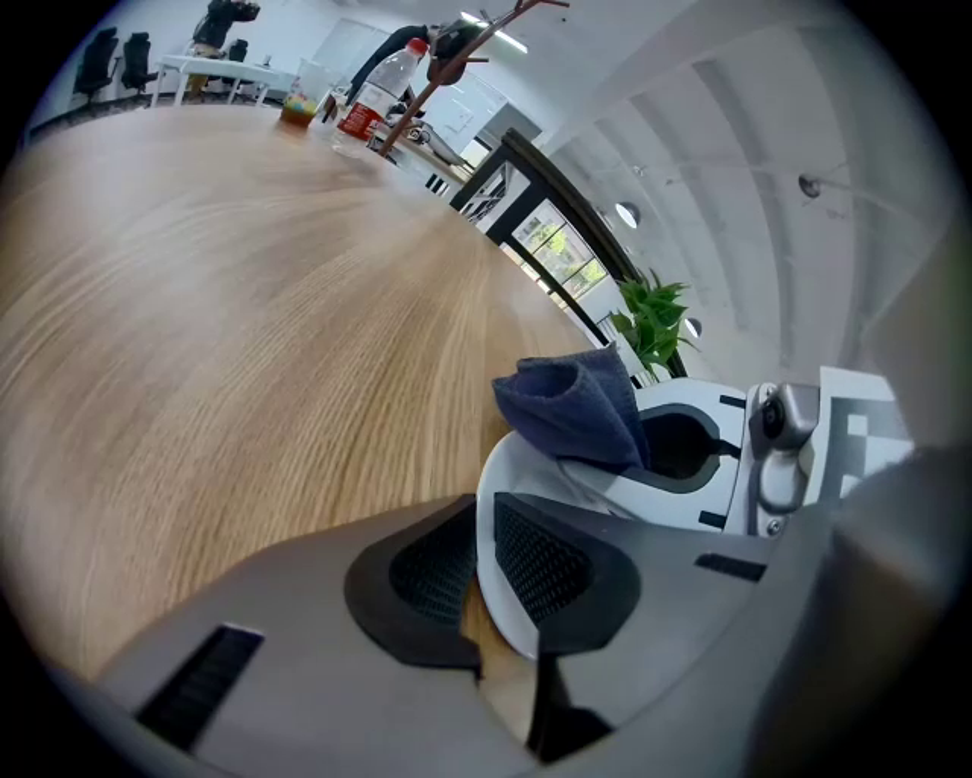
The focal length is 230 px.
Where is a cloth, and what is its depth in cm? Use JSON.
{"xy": [576, 403], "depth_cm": 9.0}
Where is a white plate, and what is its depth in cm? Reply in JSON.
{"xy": [529, 468], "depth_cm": 14.2}
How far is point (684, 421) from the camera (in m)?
0.11
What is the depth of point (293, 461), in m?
0.07
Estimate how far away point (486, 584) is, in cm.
9.4
